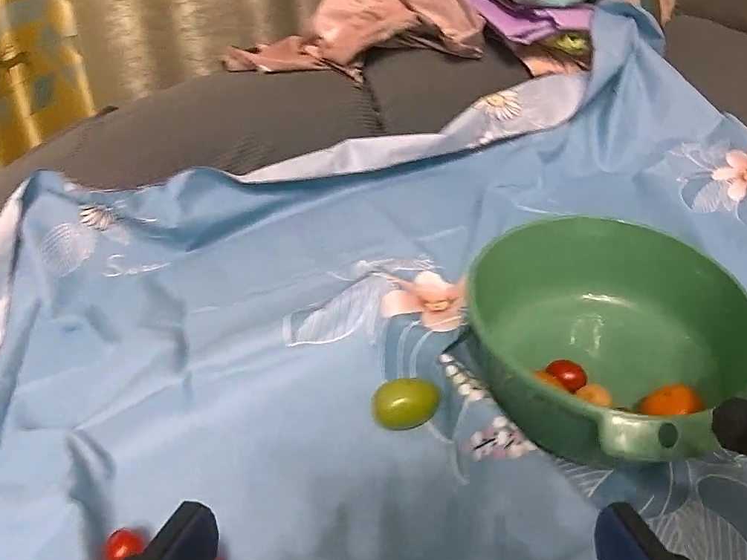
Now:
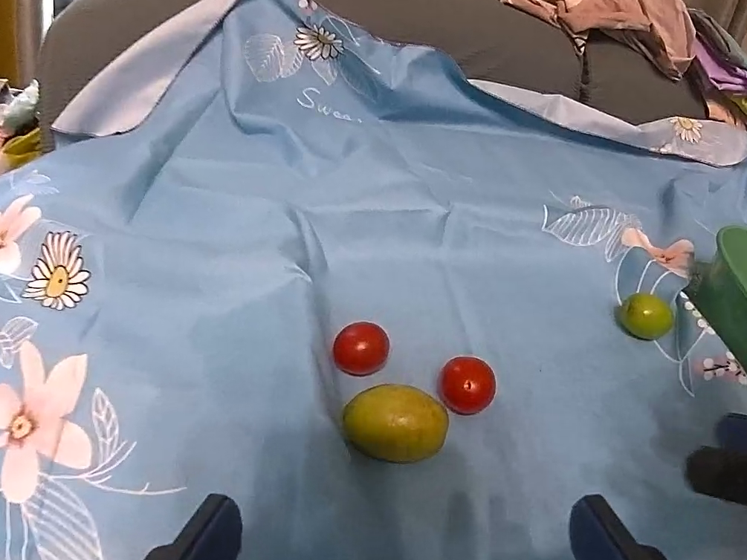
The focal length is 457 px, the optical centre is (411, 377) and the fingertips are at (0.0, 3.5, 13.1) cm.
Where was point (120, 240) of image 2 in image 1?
out of view
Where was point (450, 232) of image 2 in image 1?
[197, 394]
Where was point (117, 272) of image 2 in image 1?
out of view
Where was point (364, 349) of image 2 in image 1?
[122, 556]
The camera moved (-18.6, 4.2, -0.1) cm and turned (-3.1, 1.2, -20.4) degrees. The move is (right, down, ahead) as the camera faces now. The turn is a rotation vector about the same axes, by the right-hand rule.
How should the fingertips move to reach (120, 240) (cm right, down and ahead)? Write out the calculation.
Same point in image 1: out of view, so can't triangulate
Depth ≈ 23.8 cm
Right of the camera ≈ -18.6 cm
Down from the camera ≈ -8.7 cm
From the fingertips = (right, down, depth) − fingertips = (-18.6, -8.7, 23.8) − (0.0, 3.5, 13.1) = (-18.6, -12.2, 10.7) cm
If I closed now, would that point be between the fingertips? no
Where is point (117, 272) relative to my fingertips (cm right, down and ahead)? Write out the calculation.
Same point in image 1: out of view, so can't triangulate
Depth ≈ 23.3 cm
Right of the camera ≈ -18.1 cm
Down from the camera ≈ -6.4 cm
From the fingertips = (right, down, depth) − fingertips = (-18.1, -6.4, 23.3) − (0.0, 3.5, 13.1) = (-18.1, -9.9, 10.2) cm
If I closed now, would that point be between the fingertips? no
